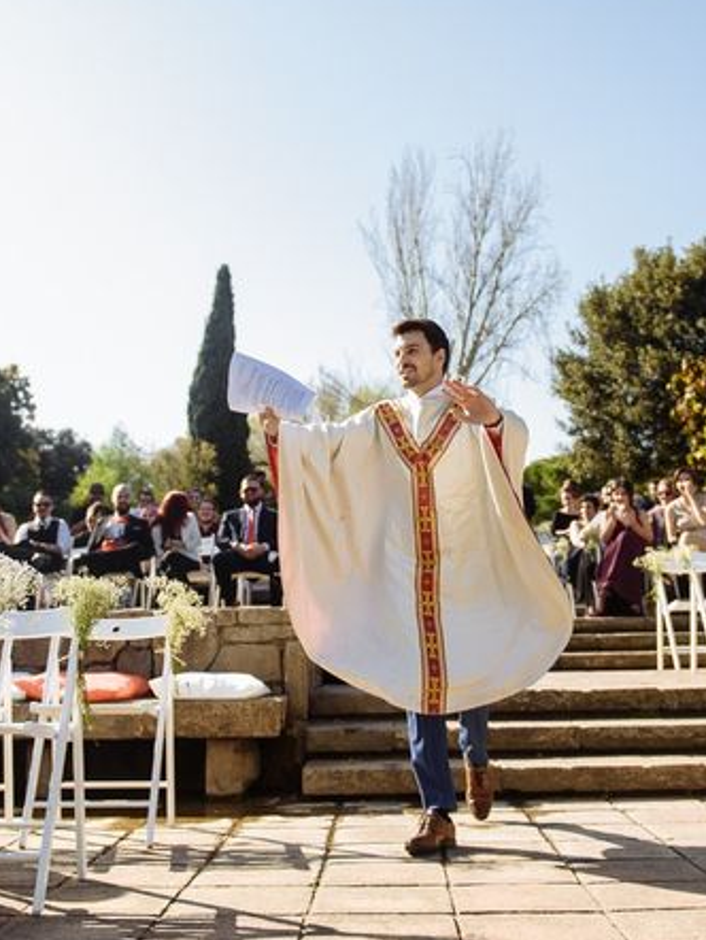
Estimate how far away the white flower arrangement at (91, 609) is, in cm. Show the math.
Opposite edges: (81, 574), (81, 651)
Physical size ≈ 29.1 cm
Apparent size = 651 - 574 = 77 px
Focal length ≈ 1260 px
Distance from the camera = focal length * physical size / apparent size = 1260 * 29.1 / 77 = 476.2 cm
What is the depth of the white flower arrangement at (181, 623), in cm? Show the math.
Opposite edges: (158, 577), (182, 660)
Physical size ≈ 39.9 cm
Apparent size = sqrt((182 - 158)^2 + (660 - 577)^2) = 86 px
Distance from the camera = focal length * physical size / apparent size = 1260 * 39.9 / 86 = 584.6 cm
